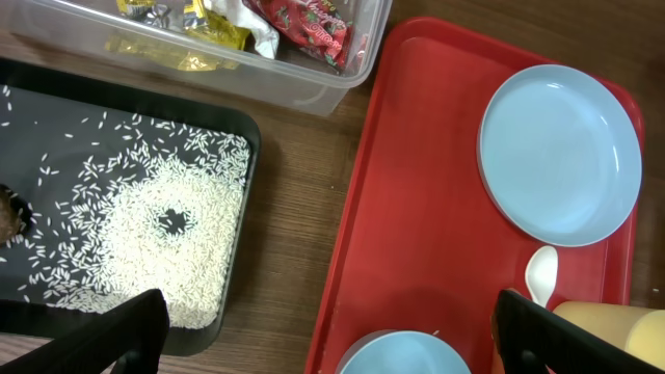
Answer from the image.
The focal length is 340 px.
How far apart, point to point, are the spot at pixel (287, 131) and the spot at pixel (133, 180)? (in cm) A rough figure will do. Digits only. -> 14
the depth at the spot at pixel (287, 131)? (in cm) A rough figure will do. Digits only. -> 31
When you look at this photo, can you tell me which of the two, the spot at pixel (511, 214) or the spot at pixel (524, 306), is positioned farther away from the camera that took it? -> spot at pixel (511, 214)
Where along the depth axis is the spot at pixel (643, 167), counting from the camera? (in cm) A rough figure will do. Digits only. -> 38
